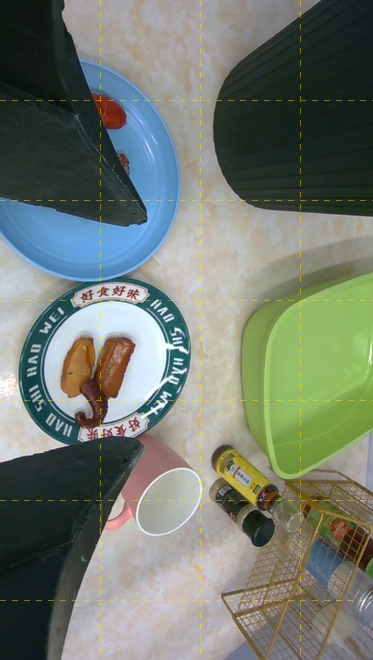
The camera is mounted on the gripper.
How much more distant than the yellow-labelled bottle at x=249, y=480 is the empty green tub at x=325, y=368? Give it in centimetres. By about 15.2 centimeters.
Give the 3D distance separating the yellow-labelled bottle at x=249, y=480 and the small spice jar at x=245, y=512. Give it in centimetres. roughly 5.5 centimeters
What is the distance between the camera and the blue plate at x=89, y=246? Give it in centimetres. It's 37.6 centimeters away.
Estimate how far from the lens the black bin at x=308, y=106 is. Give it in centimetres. Close to 30.1 centimeters.
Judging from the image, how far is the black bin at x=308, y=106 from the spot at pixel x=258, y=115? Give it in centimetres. Roughly 6.7 centimeters.
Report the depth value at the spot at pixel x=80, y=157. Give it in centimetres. It's about 9.2 centimeters away.
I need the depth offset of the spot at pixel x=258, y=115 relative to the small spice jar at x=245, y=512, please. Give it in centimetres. Close to -15.7 centimeters.
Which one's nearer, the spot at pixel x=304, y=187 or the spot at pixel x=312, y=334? The spot at pixel x=304, y=187 is closest.
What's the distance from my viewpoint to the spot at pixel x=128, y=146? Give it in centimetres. That's 37.4 centimeters.
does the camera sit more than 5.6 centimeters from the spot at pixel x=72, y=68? Yes.
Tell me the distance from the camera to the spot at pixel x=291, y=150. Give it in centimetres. It's 33.7 centimeters away.
